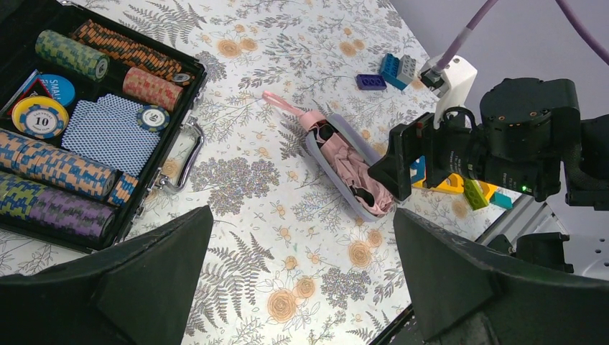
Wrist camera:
Where along the depth axis is the spot at [345, 89], counting from the camera? 614 millimetres
Please determine whether the spot at [263, 49] is closer to the camera than the spot at [374, 271]. Answer yes or no. No
Would you say the spot at [515, 185] or the spot at [115, 311] is farther from the camera? The spot at [515, 185]
More than 200 millimetres between the camera and the spot at [85, 265]? Answer yes or no. No
